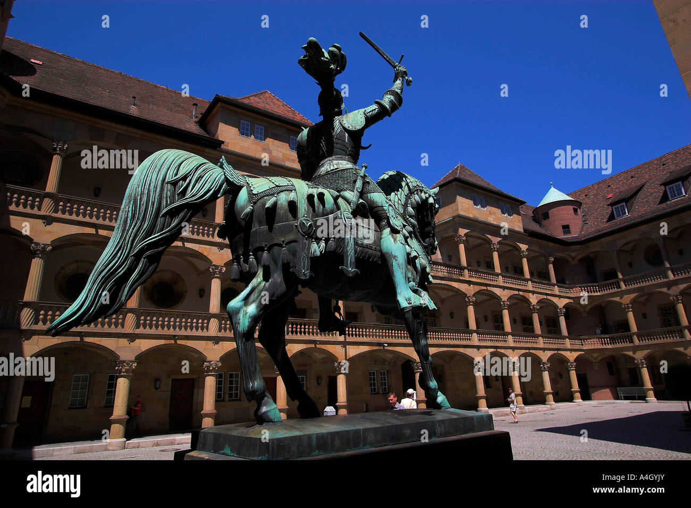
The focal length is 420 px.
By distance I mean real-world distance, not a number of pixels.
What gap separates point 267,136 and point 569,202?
29.5 meters

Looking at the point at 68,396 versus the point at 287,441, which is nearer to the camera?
the point at 287,441

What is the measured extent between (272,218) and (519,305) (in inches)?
1353

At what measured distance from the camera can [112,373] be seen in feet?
61.6

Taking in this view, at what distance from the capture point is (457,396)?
29469mm

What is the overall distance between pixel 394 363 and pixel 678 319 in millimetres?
21086

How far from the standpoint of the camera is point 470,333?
27516mm

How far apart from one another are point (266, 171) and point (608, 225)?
1159 inches

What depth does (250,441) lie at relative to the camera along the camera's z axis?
2.50m

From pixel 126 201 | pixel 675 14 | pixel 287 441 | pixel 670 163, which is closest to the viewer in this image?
pixel 287 441

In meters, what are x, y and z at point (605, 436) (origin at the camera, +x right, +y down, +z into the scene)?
(8.44, 5.92, 13.60)

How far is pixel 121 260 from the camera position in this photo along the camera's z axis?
2.74 meters

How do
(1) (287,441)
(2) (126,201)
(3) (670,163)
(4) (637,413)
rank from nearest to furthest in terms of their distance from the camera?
(1) (287,441) < (2) (126,201) < (4) (637,413) < (3) (670,163)

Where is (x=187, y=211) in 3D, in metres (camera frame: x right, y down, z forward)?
(-1.14, -0.31, 3.03)

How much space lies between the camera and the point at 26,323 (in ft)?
49.4

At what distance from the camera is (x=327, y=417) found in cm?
338

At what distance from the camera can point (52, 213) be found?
16703mm

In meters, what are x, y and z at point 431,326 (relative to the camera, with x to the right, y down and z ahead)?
(6.09, 5.08, 29.56)

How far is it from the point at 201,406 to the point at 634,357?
97.7ft

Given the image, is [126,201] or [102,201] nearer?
[126,201]

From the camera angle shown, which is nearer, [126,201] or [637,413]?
[126,201]

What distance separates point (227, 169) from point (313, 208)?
78 cm

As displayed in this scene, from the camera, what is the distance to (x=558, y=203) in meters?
39.3
